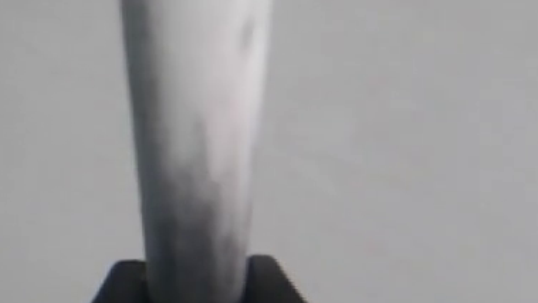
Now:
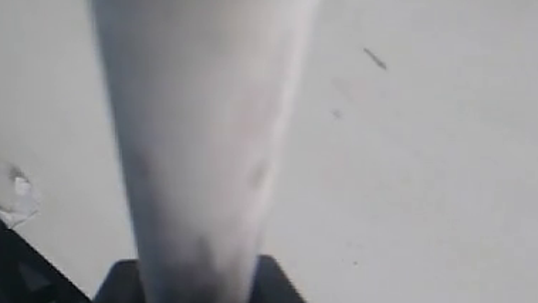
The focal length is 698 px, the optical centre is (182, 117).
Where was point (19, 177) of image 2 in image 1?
out of view
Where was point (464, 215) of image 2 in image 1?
[12, 108]
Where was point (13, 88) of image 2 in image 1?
out of view
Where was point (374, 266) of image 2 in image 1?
out of view
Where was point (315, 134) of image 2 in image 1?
out of view
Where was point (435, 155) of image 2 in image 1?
out of view
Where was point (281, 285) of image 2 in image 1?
on the gripper
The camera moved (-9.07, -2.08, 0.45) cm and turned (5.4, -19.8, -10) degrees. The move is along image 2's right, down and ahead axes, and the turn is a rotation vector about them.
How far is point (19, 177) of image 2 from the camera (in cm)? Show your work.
Match in image 1: out of view, so can't triangulate
Estimated depth ~ 46.6 cm
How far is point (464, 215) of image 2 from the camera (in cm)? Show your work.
Match in image 1: (12, 108)
Lens distortion: small
Corrected for the turn = (12, 108) rotated by (-5.4, 19.8, 10) degrees = (254, 166)
Parallax in x = 254 - 464 = -210 px
Pixels from centre = 254 - 182 = 72 px
Depth = (focal length * move right - pixels from centre * move ahead) / parallax = (698 * (-9.07) - 72 * 0.45) / (-210) = (-6330.86 - 32.4) / (-210) = -6363.26 / (-210) = 30.3 cm
